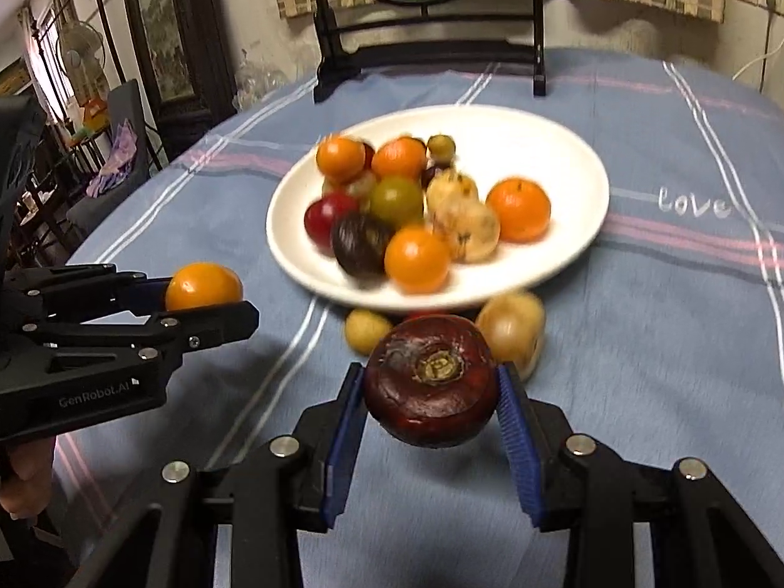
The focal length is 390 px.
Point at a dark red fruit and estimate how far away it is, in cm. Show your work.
Position in the image: (431, 382)
Edge pixels: (364, 381), (497, 381)
Size in pixels = 497 - 364 = 133 px
Physical size ≈ 3.9 cm
Distance from the camera = focal length · physical size / size in pixels = 390 · 3.9 / 133 = 11.4 cm
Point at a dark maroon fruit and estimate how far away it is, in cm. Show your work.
Position in the image: (361, 238)
Edge pixels: (352, 276), (366, 213)
Size in pixels = √((366 - 352)² + (276 - 213)²) = 65 px
Physical size ≈ 4.0 cm
Distance from the camera = focal length · physical size / size in pixels = 390 · 4.0 / 65 = 24.0 cm
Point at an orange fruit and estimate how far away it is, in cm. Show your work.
Position in the image: (521, 204)
Edge pixels: (508, 178), (533, 239)
Size in pixels = √((533 - 508)² + (239 - 178)²) = 66 px
Physical size ≈ 4.3 cm
Distance from the camera = focal length · physical size / size in pixels = 390 · 4.3 / 66 = 25.4 cm
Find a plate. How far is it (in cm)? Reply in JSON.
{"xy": [500, 142], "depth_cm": 33.9}
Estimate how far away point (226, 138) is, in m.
0.463
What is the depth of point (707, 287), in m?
0.208
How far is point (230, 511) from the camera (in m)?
0.061
